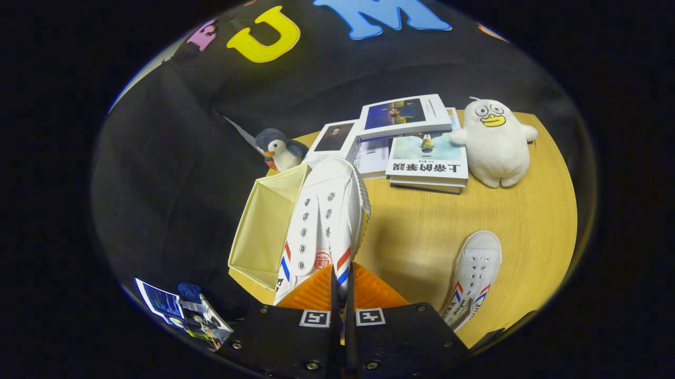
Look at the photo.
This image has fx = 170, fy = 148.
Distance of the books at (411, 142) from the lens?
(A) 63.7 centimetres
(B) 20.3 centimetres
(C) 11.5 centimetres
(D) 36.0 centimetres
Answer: D
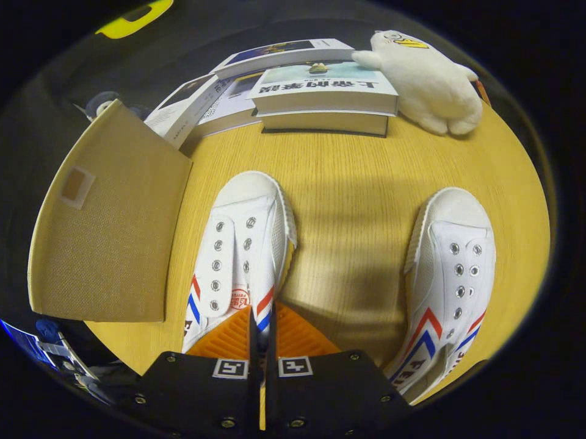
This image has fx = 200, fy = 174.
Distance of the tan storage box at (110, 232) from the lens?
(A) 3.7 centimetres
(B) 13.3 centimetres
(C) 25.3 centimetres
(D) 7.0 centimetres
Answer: B
